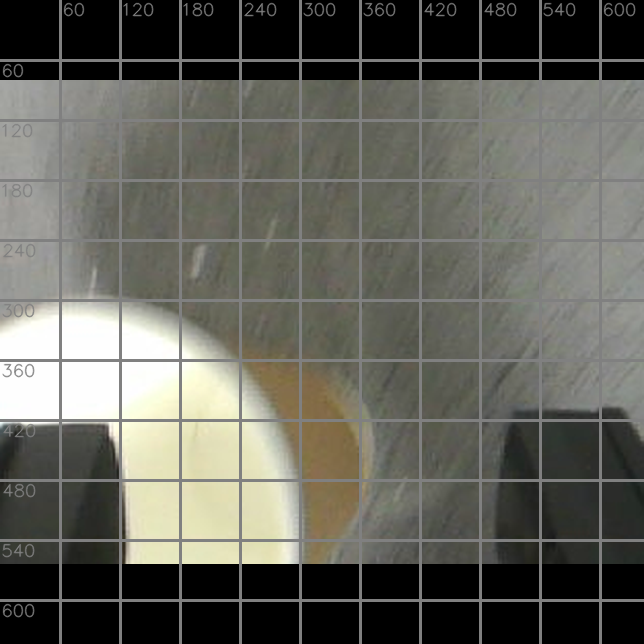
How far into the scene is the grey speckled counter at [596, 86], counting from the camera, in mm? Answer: 315 millimetres
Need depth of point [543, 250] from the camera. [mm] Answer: 317 millimetres
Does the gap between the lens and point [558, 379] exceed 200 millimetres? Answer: yes
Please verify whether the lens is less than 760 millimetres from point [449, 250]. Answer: yes
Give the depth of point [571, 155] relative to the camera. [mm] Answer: 316 millimetres
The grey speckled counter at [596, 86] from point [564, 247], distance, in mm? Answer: 52 millimetres
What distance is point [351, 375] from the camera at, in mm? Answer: 333 millimetres
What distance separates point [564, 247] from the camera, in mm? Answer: 315 millimetres
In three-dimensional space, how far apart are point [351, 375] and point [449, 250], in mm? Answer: 52 millimetres
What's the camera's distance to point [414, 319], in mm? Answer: 328 millimetres
